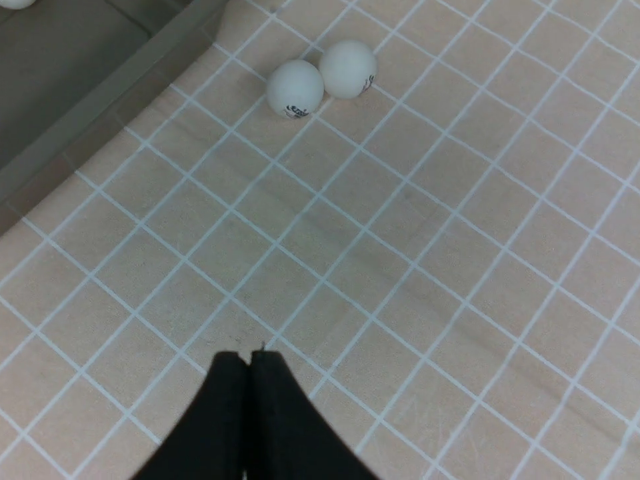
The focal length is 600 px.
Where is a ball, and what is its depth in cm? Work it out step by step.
Location: (349, 62)
Edge pixels: (340, 41), (357, 95)
Size in the image = sqrt((357 - 340)**2 + (95 - 41)**2) = 57 px
Actual size ~ 3.7 cm
Distance from the camera = focal length * actual size / size in the image = 600 * 3.7 / 57 = 38.9 cm
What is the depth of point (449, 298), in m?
0.383
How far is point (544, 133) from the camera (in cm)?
42.5
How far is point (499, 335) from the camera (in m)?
0.376
